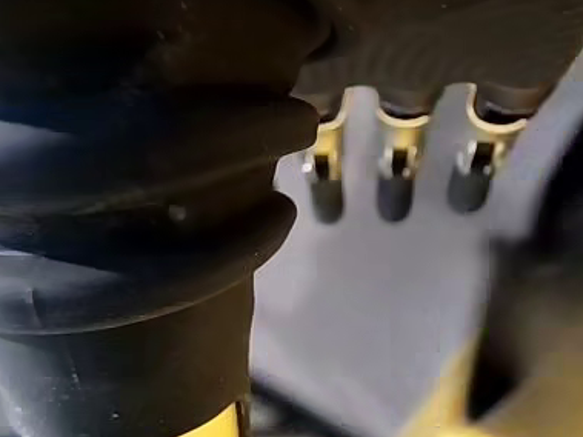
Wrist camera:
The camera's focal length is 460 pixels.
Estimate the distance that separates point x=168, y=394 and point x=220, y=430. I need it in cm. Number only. 1.3
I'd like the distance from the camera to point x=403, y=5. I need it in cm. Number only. 7.0
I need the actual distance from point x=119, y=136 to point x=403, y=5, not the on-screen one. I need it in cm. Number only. 4.5
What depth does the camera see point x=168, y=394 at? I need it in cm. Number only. 6.4
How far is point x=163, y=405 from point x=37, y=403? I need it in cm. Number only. 1.6
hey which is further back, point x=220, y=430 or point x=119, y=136 point x=220, y=430
